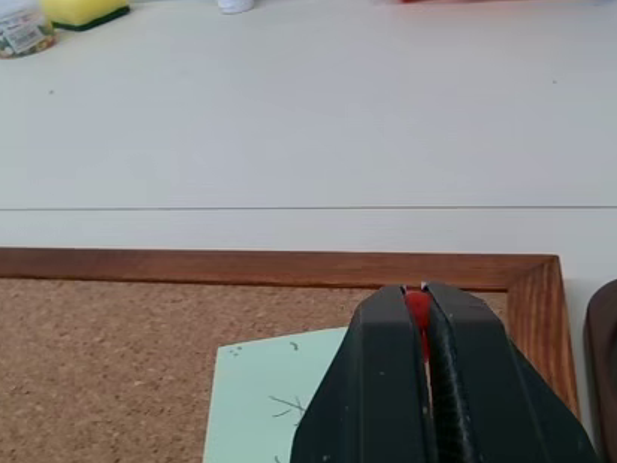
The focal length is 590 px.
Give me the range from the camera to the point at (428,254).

The point at (428,254) sits about 21.4 centimetres away.

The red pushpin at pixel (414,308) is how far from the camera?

It's about 8.6 centimetres away.

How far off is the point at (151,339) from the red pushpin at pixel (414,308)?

That's roughly 14.1 centimetres.

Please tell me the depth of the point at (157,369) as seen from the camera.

19.4 centimetres.

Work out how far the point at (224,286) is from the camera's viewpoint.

About 22.3 centimetres.

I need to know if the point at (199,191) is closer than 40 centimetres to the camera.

yes

